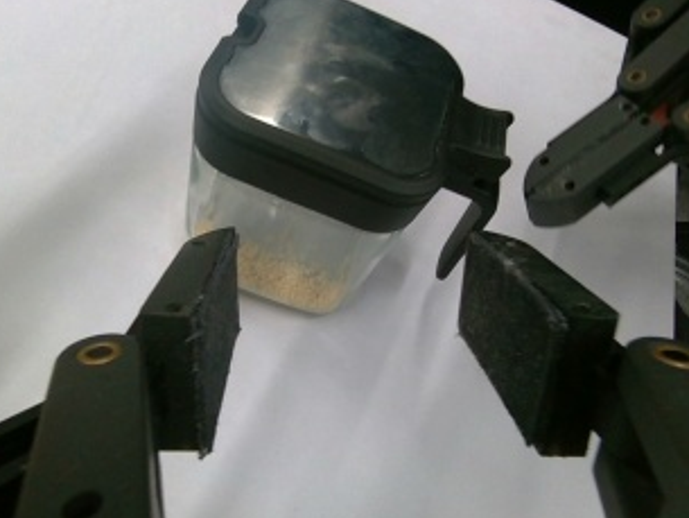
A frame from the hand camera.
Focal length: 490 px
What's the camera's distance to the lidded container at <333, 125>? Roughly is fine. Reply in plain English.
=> The range from the camera to the lidded container at <333, 125> is 134 mm.
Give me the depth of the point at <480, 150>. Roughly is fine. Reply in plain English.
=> Relative to the camera, the point at <480, 150> sits at a depth of 149 mm.
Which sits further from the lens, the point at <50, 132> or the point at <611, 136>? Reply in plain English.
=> Out of the point at <611, 136> and the point at <50, 132>, the one further from the camera is the point at <50, 132>.
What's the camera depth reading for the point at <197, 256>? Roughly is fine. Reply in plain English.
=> The distance between the lens and the point at <197, 256> is 91 mm.
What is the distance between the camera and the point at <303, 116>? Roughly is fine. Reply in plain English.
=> The distance from the camera to the point at <303, 116> is 133 mm.
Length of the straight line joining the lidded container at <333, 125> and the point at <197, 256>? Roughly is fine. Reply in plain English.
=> Straight-line distance, the lidded container at <333, 125> to the point at <197, 256>: 62 mm.
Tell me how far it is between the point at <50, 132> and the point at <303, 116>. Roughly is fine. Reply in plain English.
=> Measured point to point, the point at <50, 132> and the point at <303, 116> are 139 mm apart.
